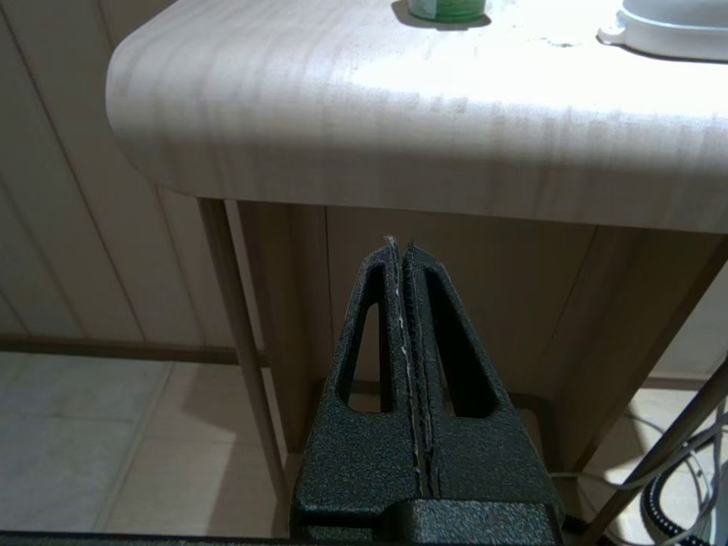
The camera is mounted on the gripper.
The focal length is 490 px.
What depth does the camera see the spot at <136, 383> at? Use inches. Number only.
37.0
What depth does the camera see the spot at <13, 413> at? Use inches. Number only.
35.1
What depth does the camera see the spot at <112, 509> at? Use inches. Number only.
30.2
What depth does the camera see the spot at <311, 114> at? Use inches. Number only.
9.4
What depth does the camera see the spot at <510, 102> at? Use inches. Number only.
9.5
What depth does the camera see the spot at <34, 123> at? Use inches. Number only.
25.0
